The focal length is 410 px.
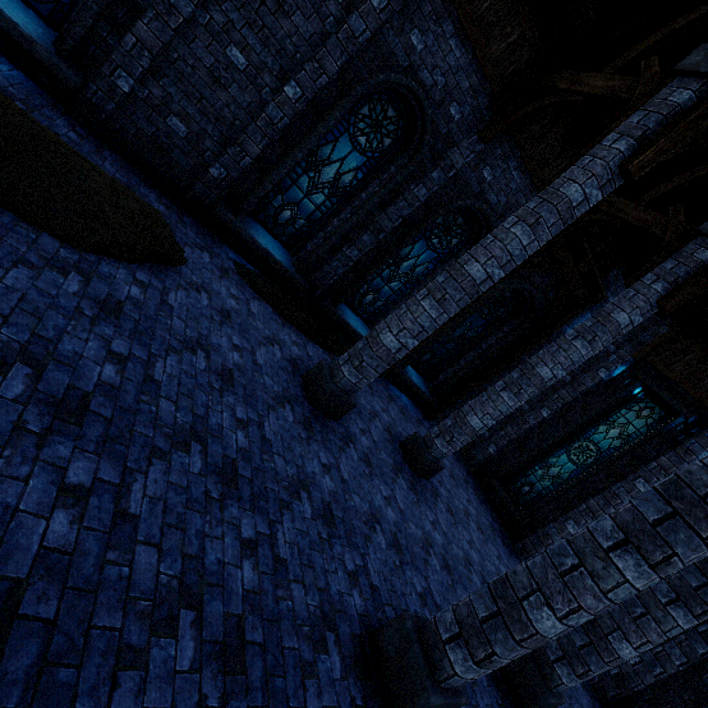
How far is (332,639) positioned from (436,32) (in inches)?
359

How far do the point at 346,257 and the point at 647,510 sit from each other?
7.40 meters

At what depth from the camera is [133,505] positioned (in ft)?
9.81

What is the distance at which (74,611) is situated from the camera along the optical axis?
2282 mm

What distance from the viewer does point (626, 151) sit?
5384 millimetres

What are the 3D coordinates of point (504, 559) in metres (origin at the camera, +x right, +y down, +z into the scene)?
(3.54, 4.83, 9.58)

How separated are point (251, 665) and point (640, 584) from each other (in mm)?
3034

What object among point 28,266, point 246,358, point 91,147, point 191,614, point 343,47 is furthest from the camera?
point 343,47

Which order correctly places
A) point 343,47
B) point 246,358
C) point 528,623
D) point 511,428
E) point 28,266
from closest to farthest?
point 528,623, point 28,266, point 246,358, point 343,47, point 511,428

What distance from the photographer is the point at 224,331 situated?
5909 millimetres

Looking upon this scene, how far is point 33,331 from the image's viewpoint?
3303 millimetres

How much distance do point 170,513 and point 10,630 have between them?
1207 millimetres

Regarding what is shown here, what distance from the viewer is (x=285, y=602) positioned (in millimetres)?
3516

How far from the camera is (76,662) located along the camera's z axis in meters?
2.14

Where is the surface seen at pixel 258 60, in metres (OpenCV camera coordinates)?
(-1.58, -4.87, 6.84)

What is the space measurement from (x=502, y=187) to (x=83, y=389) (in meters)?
9.13

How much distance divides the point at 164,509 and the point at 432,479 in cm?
704

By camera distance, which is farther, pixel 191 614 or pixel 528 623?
pixel 528 623

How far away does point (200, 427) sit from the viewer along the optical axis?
4127 millimetres

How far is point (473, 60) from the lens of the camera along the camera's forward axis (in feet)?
25.0

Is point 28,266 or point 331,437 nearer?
point 28,266

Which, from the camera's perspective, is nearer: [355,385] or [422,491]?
[355,385]

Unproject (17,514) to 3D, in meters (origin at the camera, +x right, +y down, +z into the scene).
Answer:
(-1.95, 0.93, 2.37)
